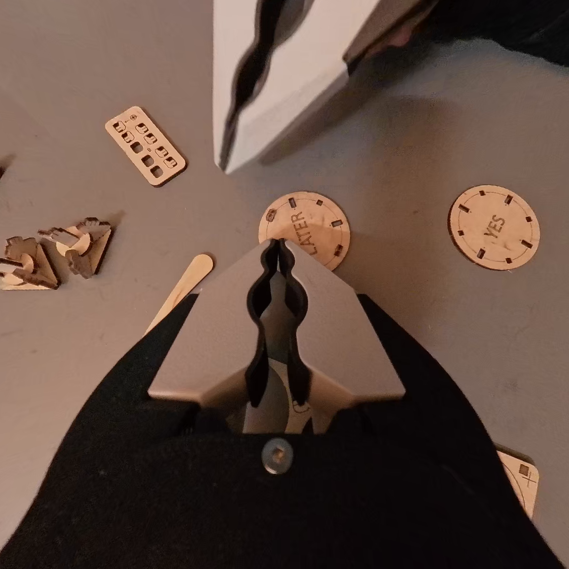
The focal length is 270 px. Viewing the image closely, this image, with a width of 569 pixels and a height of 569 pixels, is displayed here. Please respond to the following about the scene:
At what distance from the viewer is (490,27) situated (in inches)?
6.89

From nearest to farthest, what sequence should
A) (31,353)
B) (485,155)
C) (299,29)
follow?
(299,29), (31,353), (485,155)

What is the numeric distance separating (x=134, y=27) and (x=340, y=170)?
0.563 ft

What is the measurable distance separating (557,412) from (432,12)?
10.21 inches

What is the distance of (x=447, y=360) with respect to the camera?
5.80 inches

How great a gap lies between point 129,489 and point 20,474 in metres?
0.143

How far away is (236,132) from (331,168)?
7.4 cm

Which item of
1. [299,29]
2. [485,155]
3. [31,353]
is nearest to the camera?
[299,29]

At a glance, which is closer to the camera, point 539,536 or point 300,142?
point 539,536

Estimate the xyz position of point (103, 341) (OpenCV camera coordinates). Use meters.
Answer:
(-0.097, 0.029, 0.142)

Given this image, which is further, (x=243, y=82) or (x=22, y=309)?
(x=22, y=309)

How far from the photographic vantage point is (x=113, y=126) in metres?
0.157

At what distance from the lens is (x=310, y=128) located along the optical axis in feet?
0.544

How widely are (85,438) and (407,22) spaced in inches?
5.88

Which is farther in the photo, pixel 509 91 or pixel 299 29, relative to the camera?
pixel 509 91

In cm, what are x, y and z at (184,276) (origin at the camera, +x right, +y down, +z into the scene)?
(-5.5, -0.5, 14.6)

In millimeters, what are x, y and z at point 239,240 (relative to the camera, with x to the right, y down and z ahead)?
(-27, -26, 153)

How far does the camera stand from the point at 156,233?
152mm

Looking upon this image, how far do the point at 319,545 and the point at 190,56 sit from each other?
0.241 meters

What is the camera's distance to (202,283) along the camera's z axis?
14.8cm

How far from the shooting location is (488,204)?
0.160 meters

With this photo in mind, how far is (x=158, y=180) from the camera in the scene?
0.153 metres

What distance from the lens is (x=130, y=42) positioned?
17.0 centimetres
